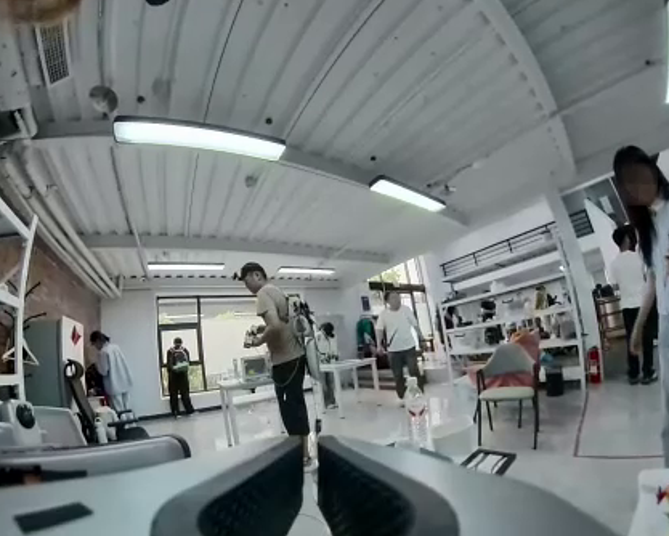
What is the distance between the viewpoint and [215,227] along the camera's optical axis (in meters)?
3.280

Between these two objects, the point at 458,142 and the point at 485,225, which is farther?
the point at 485,225

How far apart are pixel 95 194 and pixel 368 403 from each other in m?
4.817

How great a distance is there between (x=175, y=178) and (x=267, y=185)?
1.007 meters

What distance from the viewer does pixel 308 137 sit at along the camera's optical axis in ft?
7.248

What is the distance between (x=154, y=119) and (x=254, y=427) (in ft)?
11.966

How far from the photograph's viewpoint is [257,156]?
5.972ft

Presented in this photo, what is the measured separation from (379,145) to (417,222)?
2.070 metres

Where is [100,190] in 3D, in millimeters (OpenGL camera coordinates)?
(-2462, 978, -1945)

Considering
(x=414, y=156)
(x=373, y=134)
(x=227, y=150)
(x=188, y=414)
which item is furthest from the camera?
(x=188, y=414)

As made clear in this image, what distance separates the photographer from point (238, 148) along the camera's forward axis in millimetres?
1691

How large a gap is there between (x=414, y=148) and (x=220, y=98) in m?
1.929

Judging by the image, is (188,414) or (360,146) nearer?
(360,146)

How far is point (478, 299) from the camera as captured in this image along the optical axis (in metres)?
3.459

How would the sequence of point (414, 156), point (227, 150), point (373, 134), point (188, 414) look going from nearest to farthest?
1. point (227, 150)
2. point (373, 134)
3. point (414, 156)
4. point (188, 414)

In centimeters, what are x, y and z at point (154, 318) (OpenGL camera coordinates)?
(-373.8, -92.7, -417.4)

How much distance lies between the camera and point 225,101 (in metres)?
1.662

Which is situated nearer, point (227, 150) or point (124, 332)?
point (227, 150)

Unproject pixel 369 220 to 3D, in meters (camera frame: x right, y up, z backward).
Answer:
(0.565, 0.762, -3.934)

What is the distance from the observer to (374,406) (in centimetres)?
346.1

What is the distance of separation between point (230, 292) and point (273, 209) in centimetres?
265.8

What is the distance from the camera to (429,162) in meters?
2.791

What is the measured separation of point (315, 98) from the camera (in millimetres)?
1837
